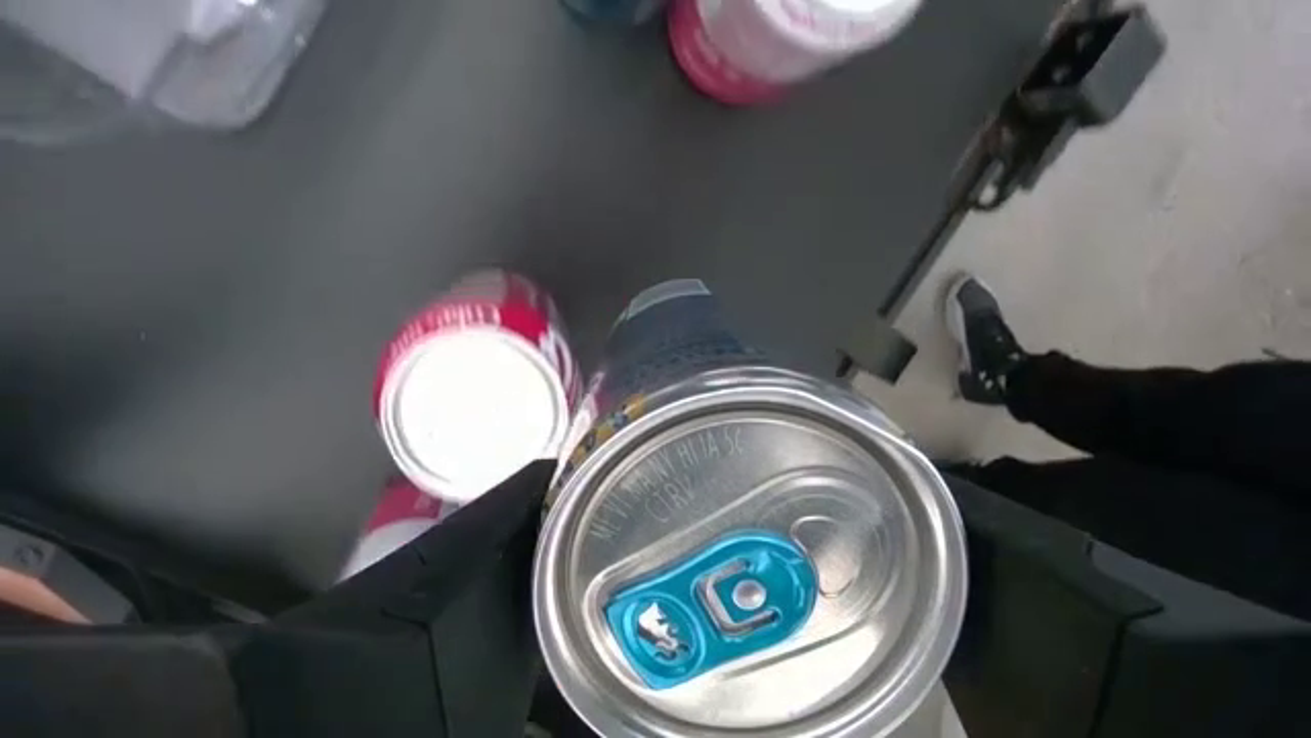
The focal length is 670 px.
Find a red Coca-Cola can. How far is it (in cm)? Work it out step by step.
Location: (480, 386)
Endpoints: (382, 432), (566, 338)
Size in the image = √((566 - 382)² + (432 - 338)²) = 207 px
Real size ≈ 6.1 cm
Depth = focal length × real size / size in the image = 670 × 6.1 / 207 = 19.7 cm
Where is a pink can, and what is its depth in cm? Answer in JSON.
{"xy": [752, 44], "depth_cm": 22.1}
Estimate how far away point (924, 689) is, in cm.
8.1
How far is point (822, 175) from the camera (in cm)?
32.5
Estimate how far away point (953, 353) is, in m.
1.29
